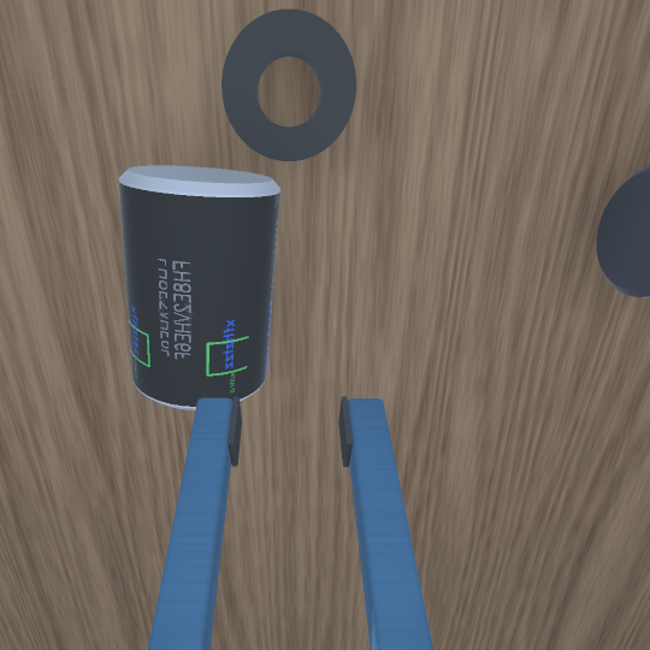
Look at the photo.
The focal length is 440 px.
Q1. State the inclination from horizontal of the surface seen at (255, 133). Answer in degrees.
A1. 0

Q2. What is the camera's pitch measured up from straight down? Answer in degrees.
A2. 24

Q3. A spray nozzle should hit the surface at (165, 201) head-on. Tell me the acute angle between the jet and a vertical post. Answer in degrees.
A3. 13

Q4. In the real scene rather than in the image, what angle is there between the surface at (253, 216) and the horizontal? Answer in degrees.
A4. 46

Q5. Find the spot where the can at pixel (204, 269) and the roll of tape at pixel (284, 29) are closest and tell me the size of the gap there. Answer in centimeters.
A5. 0.9

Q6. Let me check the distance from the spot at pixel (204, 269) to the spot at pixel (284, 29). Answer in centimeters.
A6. 11.5

